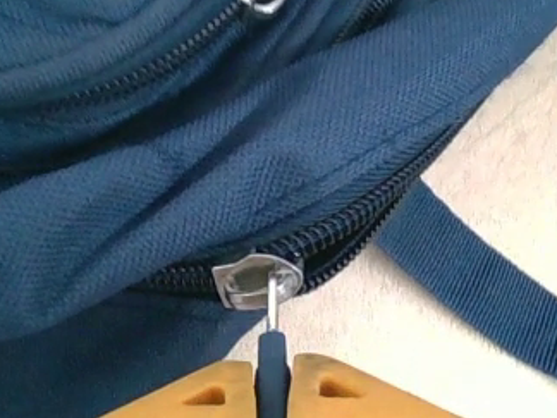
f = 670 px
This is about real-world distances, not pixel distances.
Prompt: Measure the point at <348, 93> to the point at <447, 181>, straight line.
Response: Roughly 10.4 centimeters in a straight line.

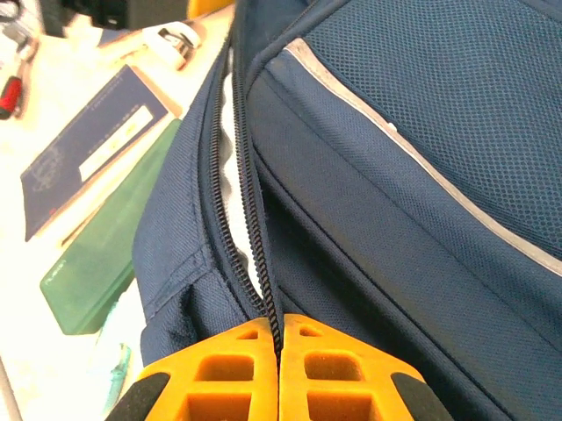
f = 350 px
Prompt: Measure the point at <57, 102> to the point at <419, 234>, straight line.
Response: Roughly 47.1 centimeters in a straight line.

